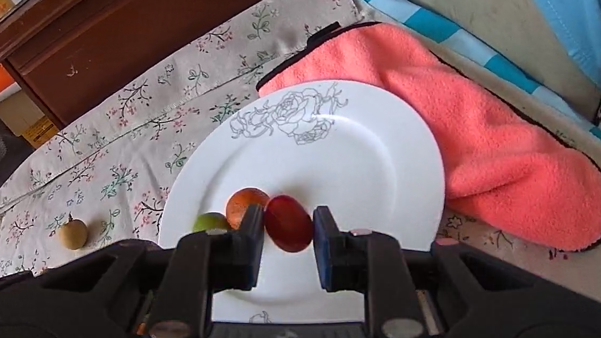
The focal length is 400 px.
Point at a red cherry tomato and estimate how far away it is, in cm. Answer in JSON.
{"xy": [289, 225], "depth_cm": 13.2}
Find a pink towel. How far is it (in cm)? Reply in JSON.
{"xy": [510, 175], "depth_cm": 18.6}
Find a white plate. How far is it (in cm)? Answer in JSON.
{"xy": [345, 146], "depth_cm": 27.3}
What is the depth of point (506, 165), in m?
0.19
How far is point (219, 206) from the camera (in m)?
0.28
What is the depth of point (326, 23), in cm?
42.2
